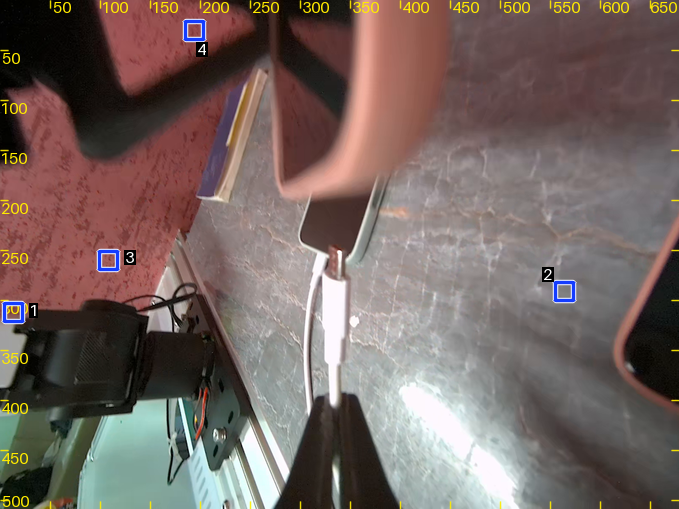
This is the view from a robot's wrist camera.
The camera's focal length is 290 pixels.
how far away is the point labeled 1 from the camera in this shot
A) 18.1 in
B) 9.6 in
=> A)
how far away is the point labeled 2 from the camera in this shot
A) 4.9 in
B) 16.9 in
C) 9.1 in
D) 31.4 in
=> A)
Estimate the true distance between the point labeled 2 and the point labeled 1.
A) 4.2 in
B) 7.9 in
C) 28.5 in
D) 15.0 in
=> C)
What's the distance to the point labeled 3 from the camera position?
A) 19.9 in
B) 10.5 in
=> A)
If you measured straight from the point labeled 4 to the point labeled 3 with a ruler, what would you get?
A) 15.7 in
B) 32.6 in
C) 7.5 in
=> A)
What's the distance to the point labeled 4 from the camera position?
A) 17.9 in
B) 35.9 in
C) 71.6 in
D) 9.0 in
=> A)
